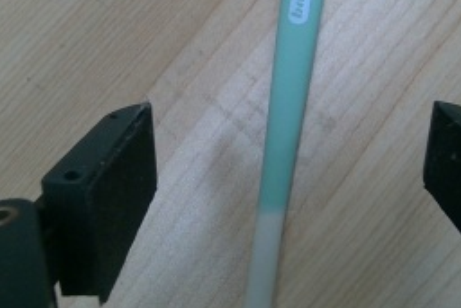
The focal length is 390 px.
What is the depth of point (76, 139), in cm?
14.9
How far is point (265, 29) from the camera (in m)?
0.146
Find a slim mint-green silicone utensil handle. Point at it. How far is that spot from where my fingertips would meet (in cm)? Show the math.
Where the fingertips would meet: pixel (282, 130), depth: about 11.4 cm
Slim mint-green silicone utensil handle: pixel (298, 81), depth: about 13.6 cm
Ahead = object depth - fingertip depth = 13.6 - 11.4 = 2.2 cm
Right of the fingertips: about 0.7 cm
Down from the fingertips: about -1.5 cm
Distance = sqrt(ahead^2 + right^2 + down^2) = sqrt(2.2^2 + 0.7^2 + (-1.5)^2) = 2.8 cm
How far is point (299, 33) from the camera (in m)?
0.139
